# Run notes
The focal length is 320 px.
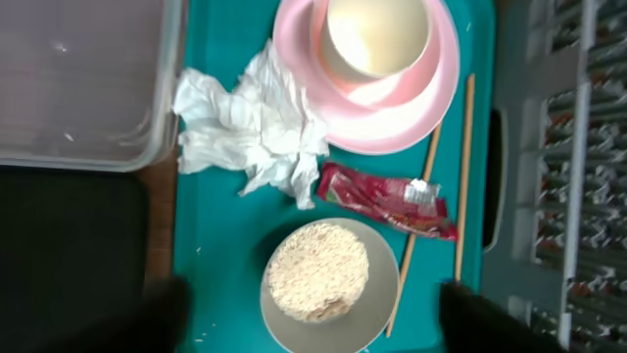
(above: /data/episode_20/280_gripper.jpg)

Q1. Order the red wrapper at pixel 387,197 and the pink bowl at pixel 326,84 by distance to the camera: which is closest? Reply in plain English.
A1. Looking at the red wrapper at pixel 387,197 and the pink bowl at pixel 326,84, what sits nearer the lens is the pink bowl.

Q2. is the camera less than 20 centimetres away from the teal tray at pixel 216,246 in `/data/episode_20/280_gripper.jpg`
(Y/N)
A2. N

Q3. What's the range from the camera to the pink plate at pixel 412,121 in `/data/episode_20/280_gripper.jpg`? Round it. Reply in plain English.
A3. The pink plate at pixel 412,121 in `/data/episode_20/280_gripper.jpg` lies at roughly 32 centimetres from the camera.

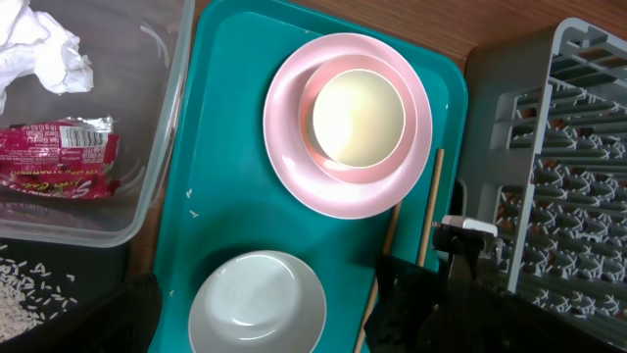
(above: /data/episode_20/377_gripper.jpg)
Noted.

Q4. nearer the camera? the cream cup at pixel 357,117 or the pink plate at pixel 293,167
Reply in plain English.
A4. Comparing the cream cup at pixel 357,117 with the pink plate at pixel 293,167, the nearer to the camera is the cream cup.

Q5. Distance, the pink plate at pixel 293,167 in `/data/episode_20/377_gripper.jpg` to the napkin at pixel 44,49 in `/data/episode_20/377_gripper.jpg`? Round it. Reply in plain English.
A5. A string stretched from the pink plate at pixel 293,167 in `/data/episode_20/377_gripper.jpg` to the napkin at pixel 44,49 in `/data/episode_20/377_gripper.jpg` would measure 21 centimetres.

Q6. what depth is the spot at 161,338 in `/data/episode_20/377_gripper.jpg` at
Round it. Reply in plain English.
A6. Looking through the camera, the spot at 161,338 in `/data/episode_20/377_gripper.jpg` is about 30 centimetres away.

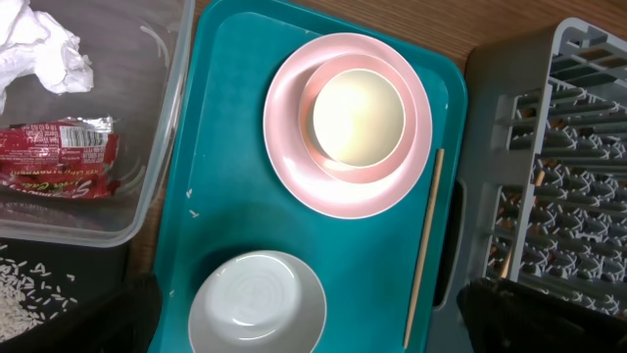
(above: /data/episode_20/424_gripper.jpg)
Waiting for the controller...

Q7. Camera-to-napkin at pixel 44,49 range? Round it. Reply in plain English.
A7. The depth of the napkin at pixel 44,49 is 23 centimetres.

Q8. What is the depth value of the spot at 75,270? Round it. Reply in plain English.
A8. The spot at 75,270 appears at a camera distance of 27 centimetres.

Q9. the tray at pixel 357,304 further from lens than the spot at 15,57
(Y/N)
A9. Y

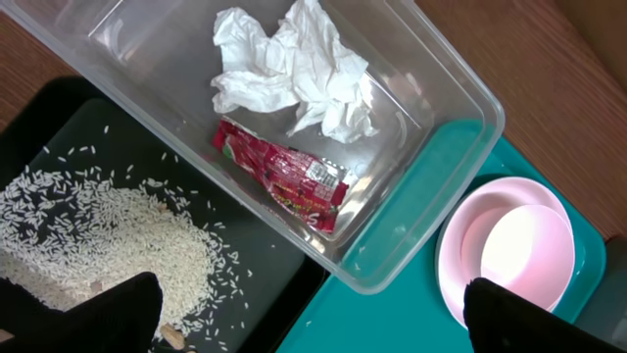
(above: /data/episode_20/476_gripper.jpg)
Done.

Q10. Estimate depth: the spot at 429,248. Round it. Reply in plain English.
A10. Along the camera's viewing axis, the spot at 429,248 is 36 centimetres out.

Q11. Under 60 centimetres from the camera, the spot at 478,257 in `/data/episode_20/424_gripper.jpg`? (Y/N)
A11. Y

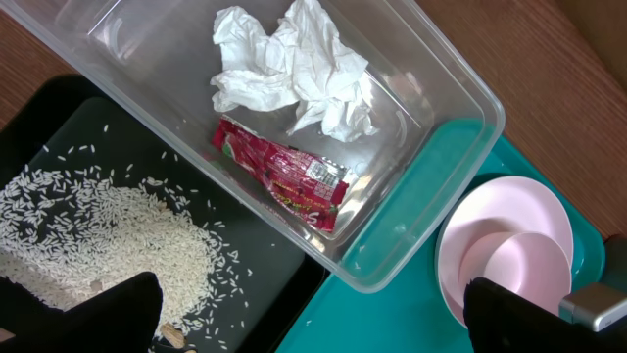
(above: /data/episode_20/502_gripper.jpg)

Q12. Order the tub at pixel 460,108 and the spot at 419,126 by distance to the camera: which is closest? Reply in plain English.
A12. Of the two, the tub at pixel 460,108 and the spot at 419,126, the one nearest the camera is the tub at pixel 460,108.

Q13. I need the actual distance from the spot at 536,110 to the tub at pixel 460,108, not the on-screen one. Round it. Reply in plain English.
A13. From the spot at 536,110 to the tub at pixel 460,108 it is 18 centimetres.

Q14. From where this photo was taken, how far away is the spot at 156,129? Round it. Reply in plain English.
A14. The distance from the camera to the spot at 156,129 is 20 centimetres.

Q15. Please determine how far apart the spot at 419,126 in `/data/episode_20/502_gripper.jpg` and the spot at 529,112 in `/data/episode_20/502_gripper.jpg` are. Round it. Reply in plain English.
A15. distance from the spot at 419,126 in `/data/episode_20/502_gripper.jpg` to the spot at 529,112 in `/data/episode_20/502_gripper.jpg` is roughly 16 centimetres

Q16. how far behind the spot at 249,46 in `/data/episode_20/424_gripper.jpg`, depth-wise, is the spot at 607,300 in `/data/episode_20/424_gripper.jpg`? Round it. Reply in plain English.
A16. The front-to-back separation from the spot at 249,46 in `/data/episode_20/424_gripper.jpg` back to the spot at 607,300 in `/data/episode_20/424_gripper.jpg` is 12 centimetres.

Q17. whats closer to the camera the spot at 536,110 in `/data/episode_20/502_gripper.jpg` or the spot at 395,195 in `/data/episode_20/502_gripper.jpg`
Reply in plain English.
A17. For the spot at 536,110 in `/data/episode_20/502_gripper.jpg` versus the spot at 395,195 in `/data/episode_20/502_gripper.jpg`, closer to the camera is the spot at 395,195 in `/data/episode_20/502_gripper.jpg`.

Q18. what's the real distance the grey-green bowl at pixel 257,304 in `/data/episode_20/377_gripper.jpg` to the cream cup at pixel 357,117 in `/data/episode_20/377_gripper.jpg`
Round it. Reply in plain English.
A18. Between the grey-green bowl at pixel 257,304 in `/data/episode_20/377_gripper.jpg` and the cream cup at pixel 357,117 in `/data/episode_20/377_gripper.jpg`, the distance is 21 centimetres.

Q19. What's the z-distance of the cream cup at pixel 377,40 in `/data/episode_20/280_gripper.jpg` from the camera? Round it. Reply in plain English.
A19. Seen from the camera, the cream cup at pixel 377,40 in `/data/episode_20/280_gripper.jpg` lies at a depth of 24 centimetres.

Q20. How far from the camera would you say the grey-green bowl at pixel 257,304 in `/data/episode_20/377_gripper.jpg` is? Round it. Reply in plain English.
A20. The z-distance from the camera to the grey-green bowl at pixel 257,304 in `/data/episode_20/377_gripper.jpg` is 32 centimetres.

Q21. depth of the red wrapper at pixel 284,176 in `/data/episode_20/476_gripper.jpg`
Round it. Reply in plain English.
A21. The distance between the camera and the red wrapper at pixel 284,176 in `/data/episode_20/476_gripper.jpg` comes out to 30 centimetres.

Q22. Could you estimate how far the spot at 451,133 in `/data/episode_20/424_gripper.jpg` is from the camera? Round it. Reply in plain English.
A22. The spot at 451,133 in `/data/episode_20/424_gripper.jpg` has a depth from the camera of 38 centimetres.

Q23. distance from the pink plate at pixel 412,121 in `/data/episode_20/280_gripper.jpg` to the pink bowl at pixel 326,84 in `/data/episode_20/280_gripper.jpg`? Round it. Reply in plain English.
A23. The vector from the pink plate at pixel 412,121 in `/data/episode_20/280_gripper.jpg` to the pink bowl at pixel 326,84 in `/data/episode_20/280_gripper.jpg` has a length of 11 centimetres.

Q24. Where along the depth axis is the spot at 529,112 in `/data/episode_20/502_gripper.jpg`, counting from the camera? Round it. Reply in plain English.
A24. The range from the camera to the spot at 529,112 in `/data/episode_20/502_gripper.jpg` is 38 centimetres.

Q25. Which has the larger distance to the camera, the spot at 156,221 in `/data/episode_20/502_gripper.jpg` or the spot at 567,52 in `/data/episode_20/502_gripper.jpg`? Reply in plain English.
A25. Comparing the spot at 156,221 in `/data/episode_20/502_gripper.jpg` with the spot at 567,52 in `/data/episode_20/502_gripper.jpg`, the object at greater depth is the spot at 567,52 in `/data/episode_20/502_gripper.jpg`.

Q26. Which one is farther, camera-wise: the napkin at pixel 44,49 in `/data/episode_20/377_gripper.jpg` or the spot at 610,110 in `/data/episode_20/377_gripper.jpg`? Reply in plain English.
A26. From the camera's viewpoint, the farther of the napkin at pixel 44,49 in `/data/episode_20/377_gripper.jpg` and the spot at 610,110 in `/data/episode_20/377_gripper.jpg` is the spot at 610,110 in `/data/episode_20/377_gripper.jpg`.

